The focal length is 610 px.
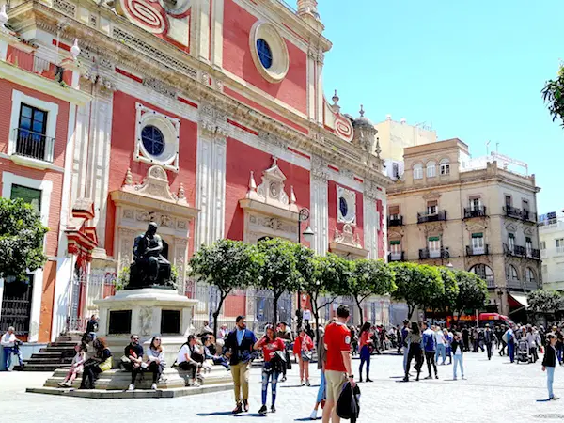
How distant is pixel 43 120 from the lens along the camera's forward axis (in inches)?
781

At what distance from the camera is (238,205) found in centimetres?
2779

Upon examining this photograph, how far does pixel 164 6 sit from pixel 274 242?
11.1 m

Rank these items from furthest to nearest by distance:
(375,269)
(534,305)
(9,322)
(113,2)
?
(534,305) > (375,269) > (113,2) > (9,322)

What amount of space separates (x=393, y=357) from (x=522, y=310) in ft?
78.5

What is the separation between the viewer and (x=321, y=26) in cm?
3562

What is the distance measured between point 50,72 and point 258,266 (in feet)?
30.7

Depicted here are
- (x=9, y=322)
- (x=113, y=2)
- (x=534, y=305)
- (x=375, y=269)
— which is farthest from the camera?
(x=534, y=305)

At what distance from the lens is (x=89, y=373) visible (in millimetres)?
11554

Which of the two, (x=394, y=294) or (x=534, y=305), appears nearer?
(x=394, y=294)

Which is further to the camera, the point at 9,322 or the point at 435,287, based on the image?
the point at 435,287

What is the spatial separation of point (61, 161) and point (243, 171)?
967 cm

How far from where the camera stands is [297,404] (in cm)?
1071

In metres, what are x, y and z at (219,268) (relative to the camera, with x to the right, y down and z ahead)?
(-2.20, 2.01, 21.87)

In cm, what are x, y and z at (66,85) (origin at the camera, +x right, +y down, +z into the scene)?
(-690, -405, 2012)

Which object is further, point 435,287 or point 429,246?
point 429,246

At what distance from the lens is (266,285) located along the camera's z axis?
23.2 meters

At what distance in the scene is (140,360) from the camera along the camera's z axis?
36.5 feet

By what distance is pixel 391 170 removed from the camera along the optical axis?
5542 centimetres

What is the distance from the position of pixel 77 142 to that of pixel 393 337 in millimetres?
19865

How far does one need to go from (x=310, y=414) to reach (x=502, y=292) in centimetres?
3975

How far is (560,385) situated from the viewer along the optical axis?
14095 mm

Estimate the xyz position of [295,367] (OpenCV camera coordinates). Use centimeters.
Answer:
(46, 521, 2059)
